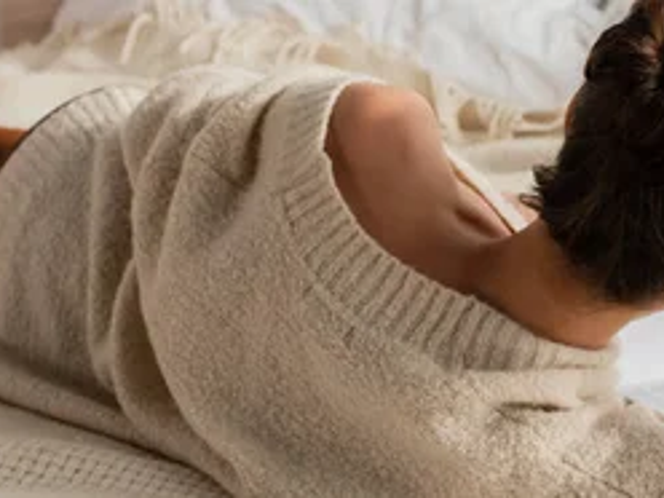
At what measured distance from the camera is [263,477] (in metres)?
1.16

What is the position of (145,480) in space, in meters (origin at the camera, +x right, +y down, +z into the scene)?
(-0.11, 0.14, 1.20)

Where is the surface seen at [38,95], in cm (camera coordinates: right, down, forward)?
(-30, -16, 208)

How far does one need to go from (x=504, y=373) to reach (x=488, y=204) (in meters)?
0.20

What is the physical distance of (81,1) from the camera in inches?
91.2

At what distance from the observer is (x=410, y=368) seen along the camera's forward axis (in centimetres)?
105

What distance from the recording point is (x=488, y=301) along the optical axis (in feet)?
3.53

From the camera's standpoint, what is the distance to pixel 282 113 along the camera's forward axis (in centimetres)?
118

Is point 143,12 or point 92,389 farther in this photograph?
point 143,12

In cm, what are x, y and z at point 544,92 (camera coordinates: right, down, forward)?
(23, -17, 210)

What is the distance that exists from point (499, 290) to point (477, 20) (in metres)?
1.15

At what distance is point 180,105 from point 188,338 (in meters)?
0.18

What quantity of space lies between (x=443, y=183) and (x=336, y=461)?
0.57ft

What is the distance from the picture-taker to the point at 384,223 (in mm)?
1114

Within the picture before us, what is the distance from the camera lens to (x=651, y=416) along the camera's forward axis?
3.62 feet

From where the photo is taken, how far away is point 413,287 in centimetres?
106

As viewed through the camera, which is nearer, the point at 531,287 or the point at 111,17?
the point at 531,287

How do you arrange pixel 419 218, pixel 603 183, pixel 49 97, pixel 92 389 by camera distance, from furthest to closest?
pixel 49 97, pixel 92 389, pixel 419 218, pixel 603 183

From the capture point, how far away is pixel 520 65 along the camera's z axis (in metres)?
2.12

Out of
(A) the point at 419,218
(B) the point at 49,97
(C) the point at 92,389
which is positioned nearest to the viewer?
(A) the point at 419,218

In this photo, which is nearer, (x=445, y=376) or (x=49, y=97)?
(x=445, y=376)

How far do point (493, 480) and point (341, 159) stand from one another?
0.22 metres
